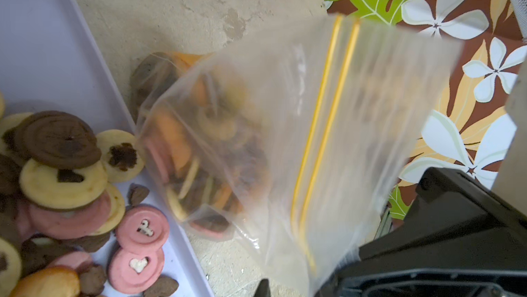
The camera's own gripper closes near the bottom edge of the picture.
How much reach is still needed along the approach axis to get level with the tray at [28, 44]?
Around 7.8 centimetres

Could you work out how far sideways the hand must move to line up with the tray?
14.4 centimetres to the left

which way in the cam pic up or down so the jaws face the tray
Up

